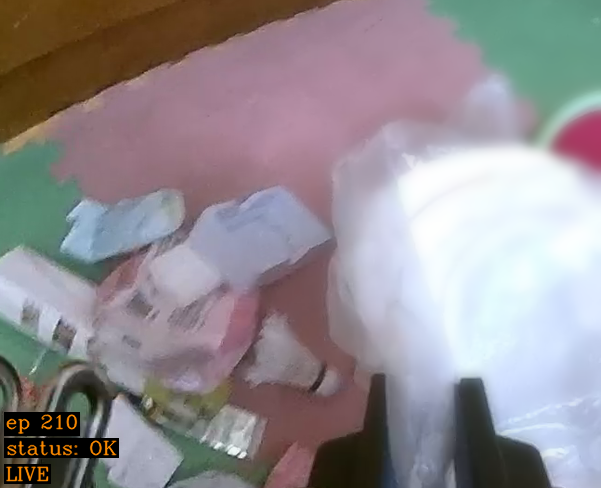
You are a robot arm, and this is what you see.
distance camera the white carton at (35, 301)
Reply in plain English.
Estimated at 44cm.
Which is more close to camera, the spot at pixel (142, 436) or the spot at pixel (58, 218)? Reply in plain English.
Going with the spot at pixel (142, 436).
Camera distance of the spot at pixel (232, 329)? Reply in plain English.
Close to 42cm.
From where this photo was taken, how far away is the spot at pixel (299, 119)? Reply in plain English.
Depth: 64cm.
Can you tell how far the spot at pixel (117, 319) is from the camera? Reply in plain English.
The depth is 41cm.
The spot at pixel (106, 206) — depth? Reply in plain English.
Maybe 54cm.
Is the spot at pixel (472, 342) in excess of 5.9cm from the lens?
yes
